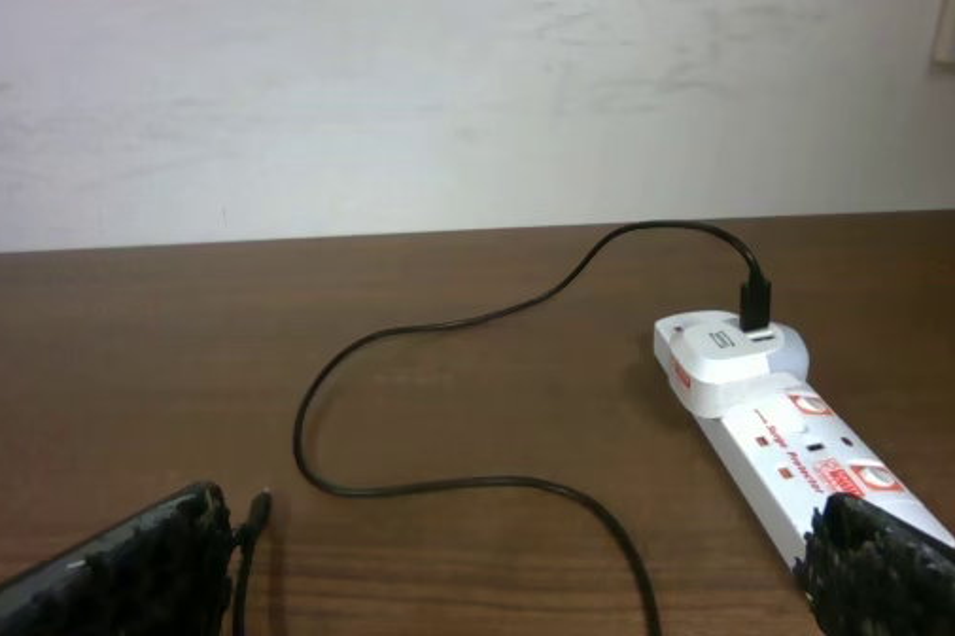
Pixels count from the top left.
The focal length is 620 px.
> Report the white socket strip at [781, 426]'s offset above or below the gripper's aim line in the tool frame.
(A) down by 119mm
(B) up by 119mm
(A) down by 119mm
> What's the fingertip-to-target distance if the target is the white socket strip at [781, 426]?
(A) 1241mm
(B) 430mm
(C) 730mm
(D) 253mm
(D) 253mm
